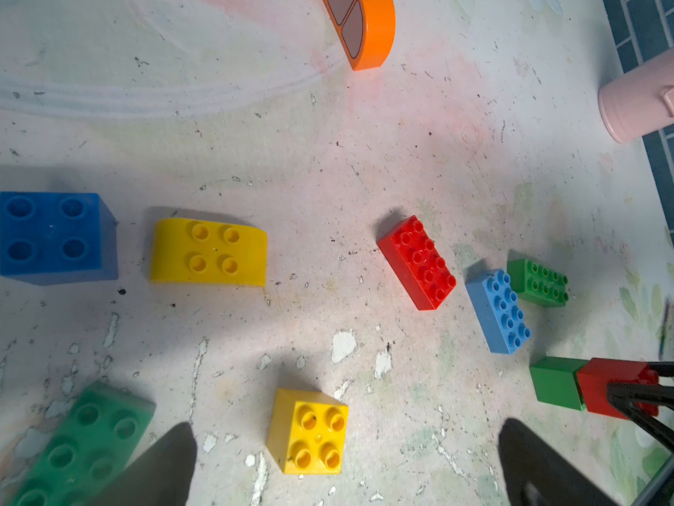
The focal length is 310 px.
I need the approach-axis distance from the fingertips to the blue square brick located at (493, 297). Answer in centimeters. Tell me briefly. 15.9 cm or so.
If the gripper were to line up with the green brick located at (554, 372), would it shift left or right? Tell me briefly. Confirmed: right.
Camera view: the blue square brick located at (493, 297) left or right of the gripper? Tell me briefly. Right!
My fingers vs the yellow square brick located at (201, 251): how far apart, left to right, in centimeters? Tell me briefly. 7.9 cm left, more or less.
